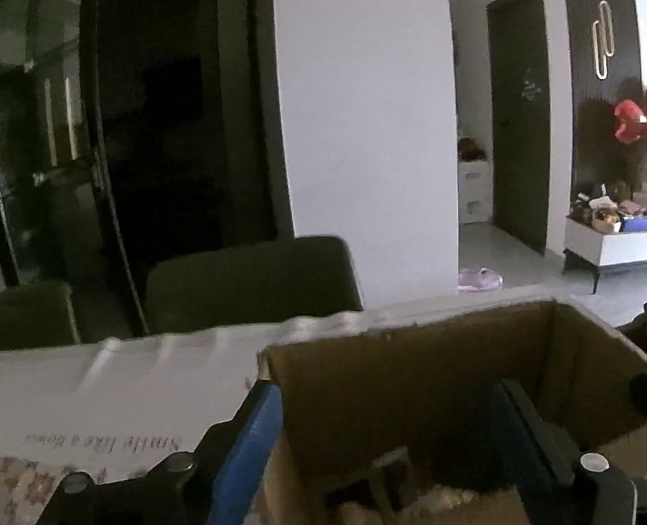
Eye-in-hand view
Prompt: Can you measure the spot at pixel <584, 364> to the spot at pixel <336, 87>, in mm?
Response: Best guess: 1175 millimeters.

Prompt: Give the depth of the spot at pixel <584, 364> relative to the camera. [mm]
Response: 235 millimeters from the camera.

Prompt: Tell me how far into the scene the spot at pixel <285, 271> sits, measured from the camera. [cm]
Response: Maybe 64.9 centimeters.

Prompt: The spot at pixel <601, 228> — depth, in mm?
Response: Looks like 1797 millimeters.

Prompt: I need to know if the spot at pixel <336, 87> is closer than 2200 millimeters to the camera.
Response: yes

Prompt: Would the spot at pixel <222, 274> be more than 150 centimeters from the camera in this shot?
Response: no

